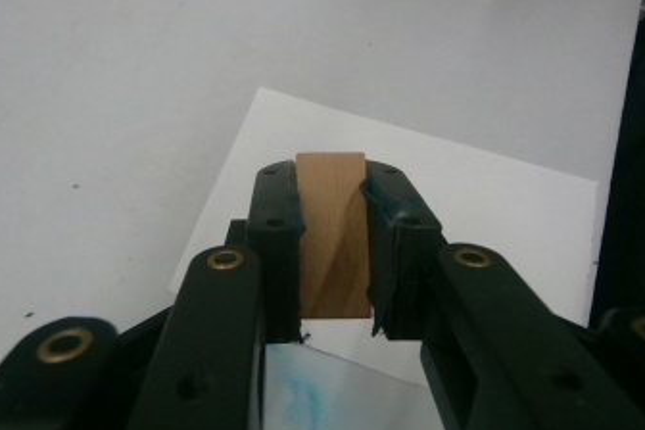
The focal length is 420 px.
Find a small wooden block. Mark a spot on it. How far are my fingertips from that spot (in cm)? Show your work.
Where the fingertips would meet: pixel (323, 206), depth ≈ 10.8 cm
Small wooden block: pixel (334, 267), depth ≈ 10.2 cm
Ahead = object depth - fingertip depth = 10.2 - 10.8 = -0.6 cm
Right of the fingertips ≈ 0.2 cm
Down from the fingertips ≈ 1.5 cm
Straight-line distance = √(ahead² + right² + down²) = √((-0.6)² + 0.2² + 1.5²) = 1.6 cm
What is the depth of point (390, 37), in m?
0.20
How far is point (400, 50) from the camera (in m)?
0.20
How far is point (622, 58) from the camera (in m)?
0.19
